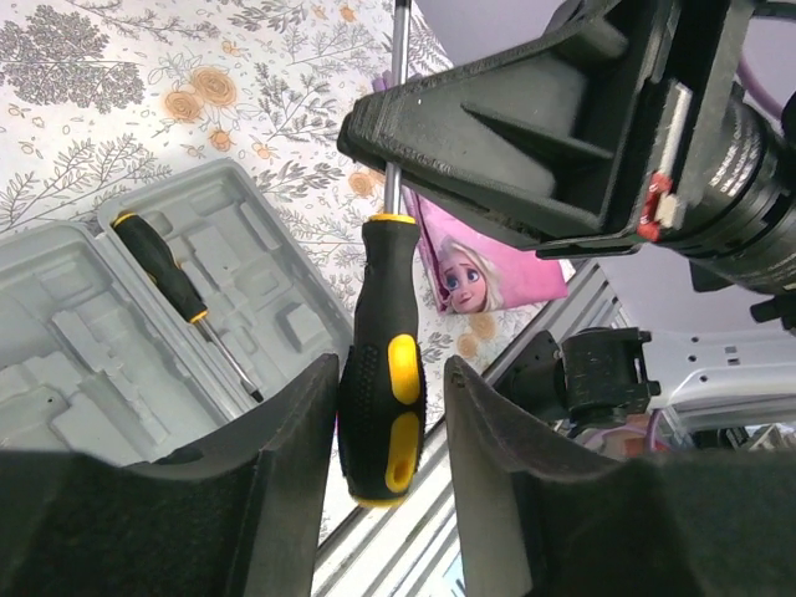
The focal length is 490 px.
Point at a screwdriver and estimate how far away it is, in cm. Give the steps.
Location: (382, 384)
Endpoints: (377, 507), (393, 164)
Apparent size = sqrt((393 - 377)^2 + (507 - 164)^2) = 343 px
Actual size: about 9.8 cm
Distance = focal length * actual size / apparent size = 490 * 9.8 / 343 = 14.0 cm
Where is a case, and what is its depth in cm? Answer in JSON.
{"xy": [108, 378], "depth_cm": 29.6}
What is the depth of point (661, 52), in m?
0.148
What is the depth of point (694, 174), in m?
0.143
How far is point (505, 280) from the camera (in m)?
0.547
